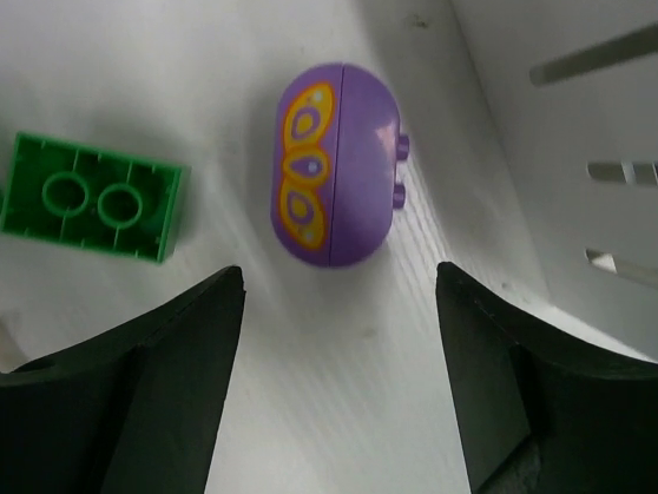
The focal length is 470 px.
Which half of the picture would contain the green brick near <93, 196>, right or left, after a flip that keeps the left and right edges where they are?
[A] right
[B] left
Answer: [B] left
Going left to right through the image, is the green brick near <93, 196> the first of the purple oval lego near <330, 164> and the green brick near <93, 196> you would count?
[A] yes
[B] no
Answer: [A] yes
